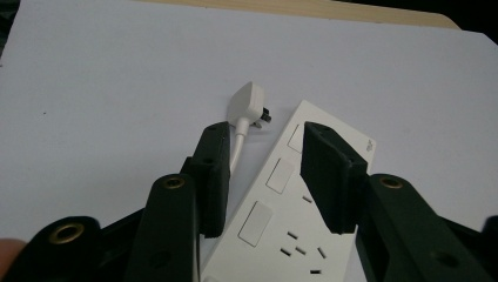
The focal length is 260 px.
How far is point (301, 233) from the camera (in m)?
0.180
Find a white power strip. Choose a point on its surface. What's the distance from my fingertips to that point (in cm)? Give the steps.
Where the fingertips would meet: pixel (271, 145), depth ≈ 11.2 cm
White power strip: pixel (277, 246), depth ≈ 17.1 cm
Ahead = object depth − fingertip depth = 17.1 − 11.2 = 5.9 cm
Right of the fingertips ≈ 0.9 cm
Down from the fingertips ≈ 6.8 cm
Straight-line distance = √(ahead² + right² + down²) = √(5.9² + 0.9² + 6.8²) = 9.0 cm
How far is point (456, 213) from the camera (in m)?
0.257
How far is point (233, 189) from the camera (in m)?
0.212
